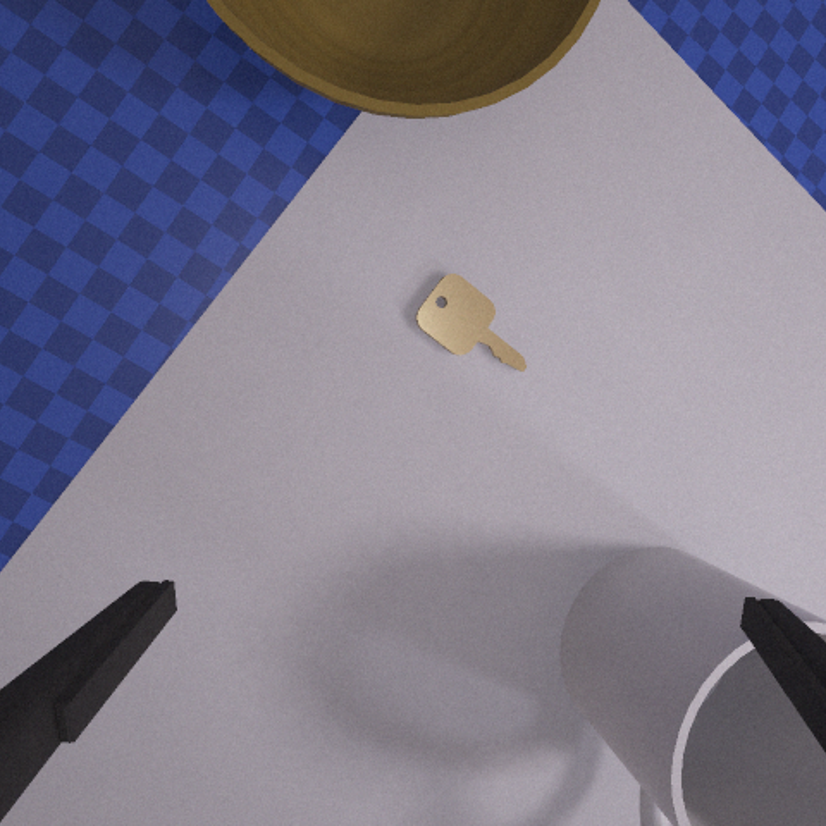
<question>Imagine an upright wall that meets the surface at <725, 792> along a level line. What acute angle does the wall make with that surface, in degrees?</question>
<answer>0</answer>
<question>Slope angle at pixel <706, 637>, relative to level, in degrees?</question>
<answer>90</answer>
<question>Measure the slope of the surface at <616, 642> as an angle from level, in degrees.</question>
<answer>90</answer>
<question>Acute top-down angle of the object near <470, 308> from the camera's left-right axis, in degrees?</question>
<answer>37</answer>
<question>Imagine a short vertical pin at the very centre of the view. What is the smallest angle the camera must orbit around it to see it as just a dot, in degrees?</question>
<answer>11</answer>
